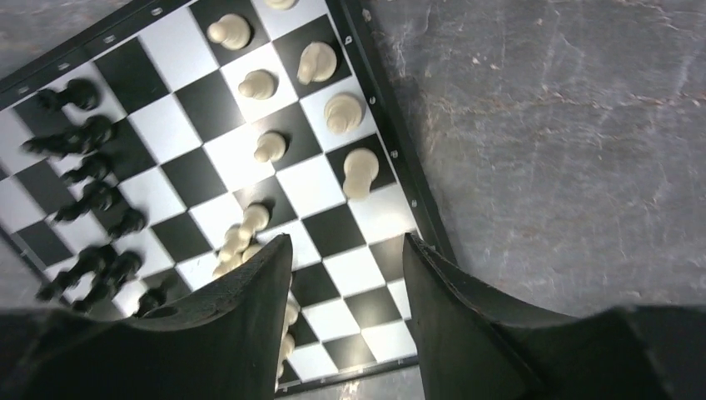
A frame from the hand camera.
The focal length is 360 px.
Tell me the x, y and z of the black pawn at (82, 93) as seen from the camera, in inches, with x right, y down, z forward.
(-5.8, -2.3, 7.6)
